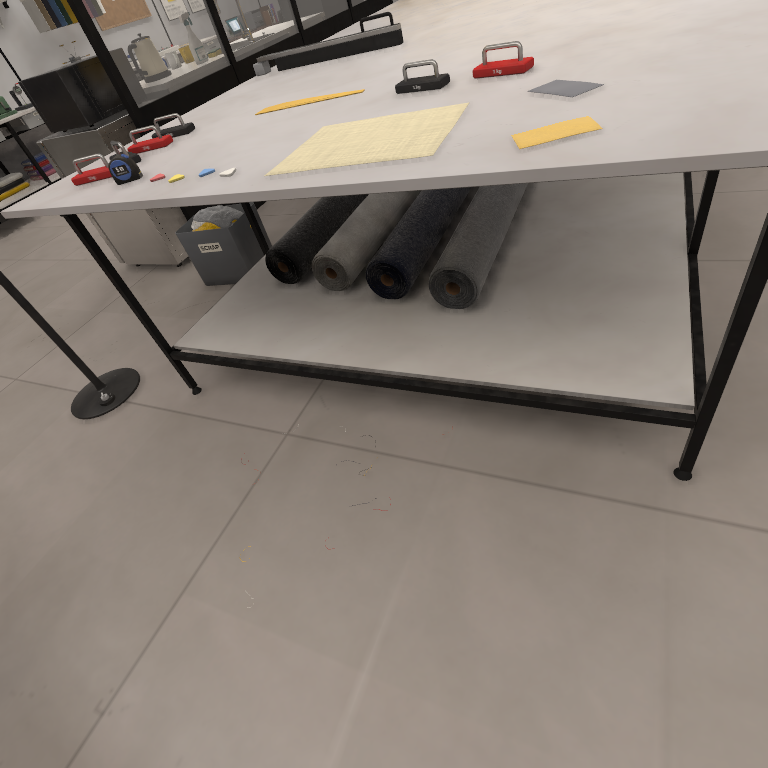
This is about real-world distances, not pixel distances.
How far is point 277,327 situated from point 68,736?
130.2 cm

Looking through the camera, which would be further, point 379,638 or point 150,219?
point 150,219

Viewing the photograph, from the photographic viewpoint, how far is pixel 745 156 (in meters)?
0.619

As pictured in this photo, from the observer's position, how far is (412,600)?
3.788 ft

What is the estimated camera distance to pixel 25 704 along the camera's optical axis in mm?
1192

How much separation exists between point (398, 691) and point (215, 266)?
229.6 centimetres

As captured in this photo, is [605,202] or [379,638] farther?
[605,202]

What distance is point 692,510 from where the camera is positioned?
115.4 cm

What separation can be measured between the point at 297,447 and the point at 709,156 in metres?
1.358

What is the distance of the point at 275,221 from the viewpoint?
10.523ft

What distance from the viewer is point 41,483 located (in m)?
1.797

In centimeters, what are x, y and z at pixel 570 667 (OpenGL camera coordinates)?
(40.1, -60.9, -98.0)

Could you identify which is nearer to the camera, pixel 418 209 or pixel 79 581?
pixel 79 581

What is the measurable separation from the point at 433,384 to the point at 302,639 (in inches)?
30.02

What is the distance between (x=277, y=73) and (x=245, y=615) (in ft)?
7.577

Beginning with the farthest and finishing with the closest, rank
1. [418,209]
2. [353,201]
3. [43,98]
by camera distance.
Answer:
[43,98] → [353,201] → [418,209]

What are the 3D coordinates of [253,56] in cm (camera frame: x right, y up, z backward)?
(-93.2, 233.8, -325.5)

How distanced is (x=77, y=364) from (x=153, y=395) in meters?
0.341

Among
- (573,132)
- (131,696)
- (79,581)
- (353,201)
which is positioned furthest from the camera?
(353,201)

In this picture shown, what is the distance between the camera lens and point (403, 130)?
1038 millimetres

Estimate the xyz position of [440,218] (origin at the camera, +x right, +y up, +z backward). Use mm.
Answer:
(227, 666, -1834)

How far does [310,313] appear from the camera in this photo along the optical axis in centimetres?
176.6

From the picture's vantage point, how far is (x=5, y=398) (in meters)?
2.327
